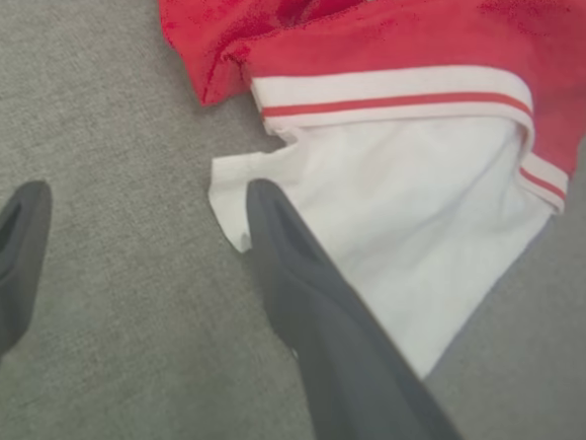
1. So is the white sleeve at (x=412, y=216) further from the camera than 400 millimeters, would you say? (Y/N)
N
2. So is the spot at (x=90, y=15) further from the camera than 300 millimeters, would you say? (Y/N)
N
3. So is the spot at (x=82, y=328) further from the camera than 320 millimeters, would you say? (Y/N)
N
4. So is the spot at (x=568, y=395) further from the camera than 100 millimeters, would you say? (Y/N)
Y
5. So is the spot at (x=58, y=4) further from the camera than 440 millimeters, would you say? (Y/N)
N
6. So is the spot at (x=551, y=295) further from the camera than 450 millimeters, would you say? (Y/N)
N
